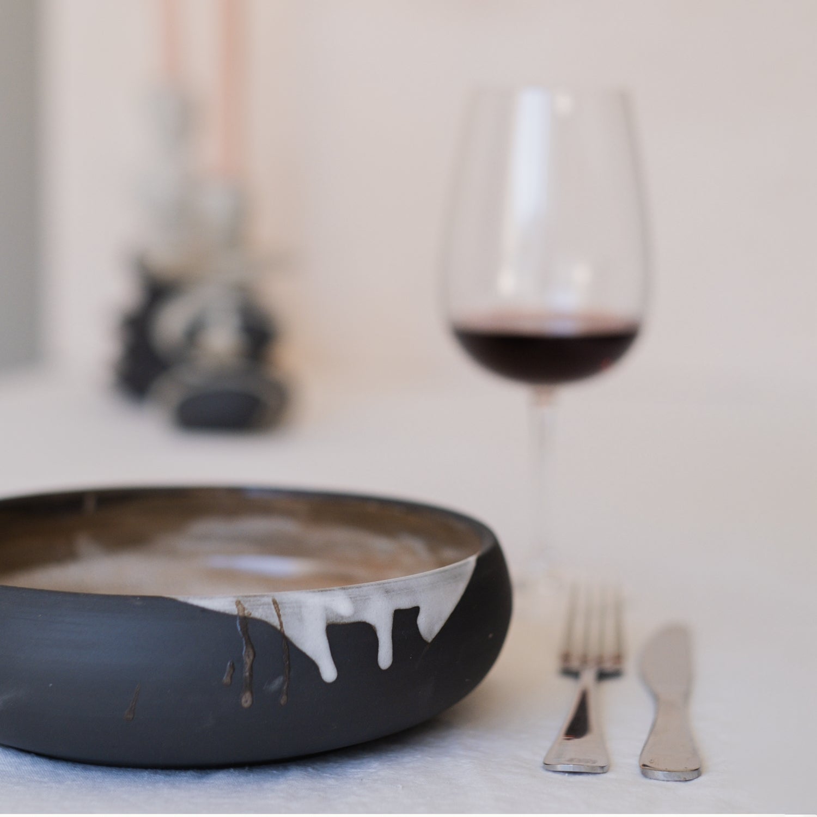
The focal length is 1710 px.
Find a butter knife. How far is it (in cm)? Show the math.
Position in the image: (670, 707)
Edge pixels: (668, 627), (670, 779)
Size in the image = sqrt((670 - 668)^2 + (779 - 627)^2) = 152 px
True size: about 5.4 cm
Depth = focal length * true size / size in the image = 1710 * 5.4 / 152 = 60.8 cm
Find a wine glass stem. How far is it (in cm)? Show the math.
Position in the image: (541, 483)
Edge pixels: (537, 580), (544, 385)
Size in the image = sqrt((544 - 537)^2 + (580 - 385)^2) = 195 px
True size: about 9.2 cm
Depth = focal length * true size / size in the image = 1710 * 9.2 / 195 = 80.7 cm
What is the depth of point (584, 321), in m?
0.817
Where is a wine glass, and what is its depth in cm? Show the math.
Position in the image: (547, 253)
Edge pixels: (534, 580), (550, 90)
Size in the image = sqrt((550 - 534)^2 + (580 - 90)^2) = 490 px
True size: about 23.0 cm
Depth = focal length * true size / size in the image = 1710 * 23.0 / 490 = 80.3 cm
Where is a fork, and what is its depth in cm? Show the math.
Position in the image: (590, 668)
Edge pixels: (575, 769), (599, 588)
Size in the image = sqrt((599 - 575)^2 + (769 - 588)^2) = 183 px
True size: about 7.0 cm
Depth = focal length * true size / size in the image = 1710 * 7.0 / 183 = 65.4 cm
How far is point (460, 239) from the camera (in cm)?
80.9
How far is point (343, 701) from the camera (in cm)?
53.2
